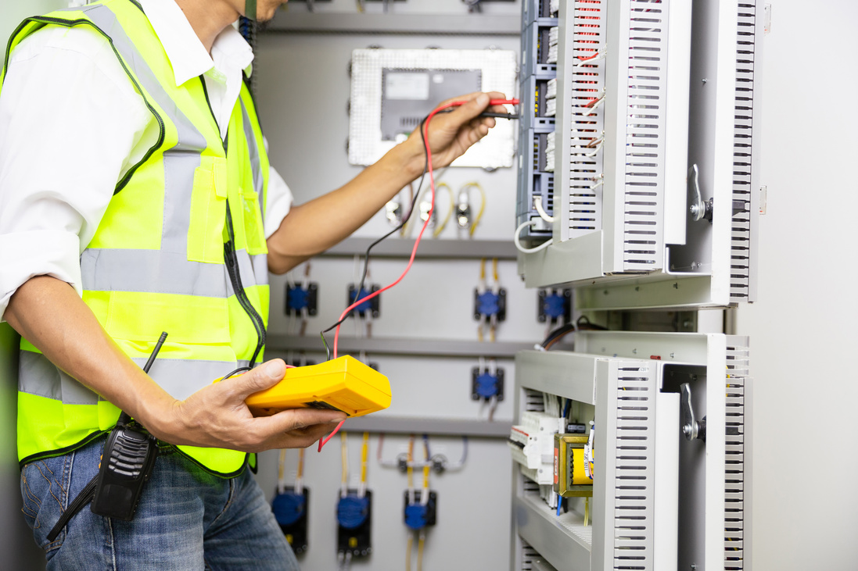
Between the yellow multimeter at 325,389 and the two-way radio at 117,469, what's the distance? approx 25 cm
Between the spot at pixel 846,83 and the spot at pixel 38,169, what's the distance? approx 98 cm
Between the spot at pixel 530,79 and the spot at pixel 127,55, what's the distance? approx 49 cm
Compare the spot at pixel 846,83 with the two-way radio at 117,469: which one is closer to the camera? The nearer one is the two-way radio at 117,469.
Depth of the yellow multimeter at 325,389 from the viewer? It's roughly 75 cm from the lens.
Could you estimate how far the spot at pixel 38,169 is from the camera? Maybe 80 cm.
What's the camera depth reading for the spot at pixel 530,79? Approximately 110 cm.
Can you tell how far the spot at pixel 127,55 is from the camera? Roughly 87 cm from the viewpoint.
